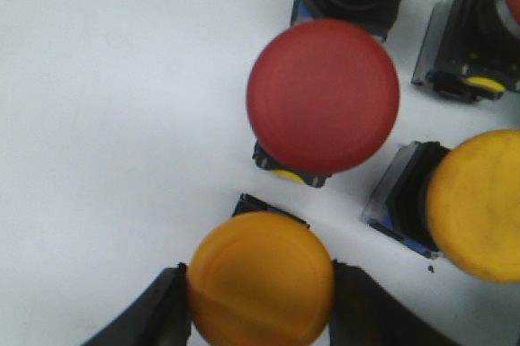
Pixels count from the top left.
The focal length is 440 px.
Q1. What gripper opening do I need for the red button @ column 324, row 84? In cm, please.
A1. Around 3.8 cm.

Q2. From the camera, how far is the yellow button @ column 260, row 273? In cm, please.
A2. Around 11.1 cm.

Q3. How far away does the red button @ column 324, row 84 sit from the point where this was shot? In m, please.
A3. Around 0.109 m.

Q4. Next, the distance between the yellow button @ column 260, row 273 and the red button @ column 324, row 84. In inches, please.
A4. Around 2.0 in.

